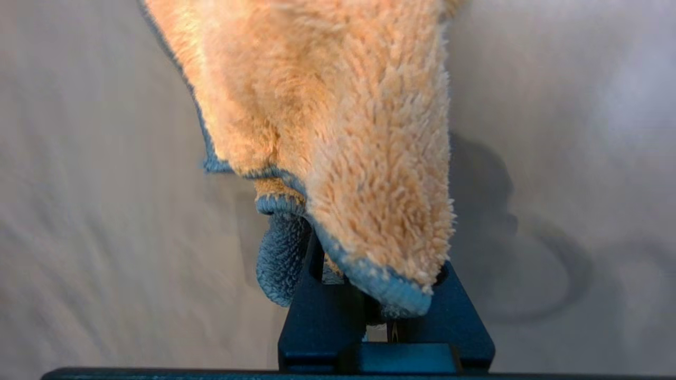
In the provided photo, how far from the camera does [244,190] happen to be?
0.550 feet
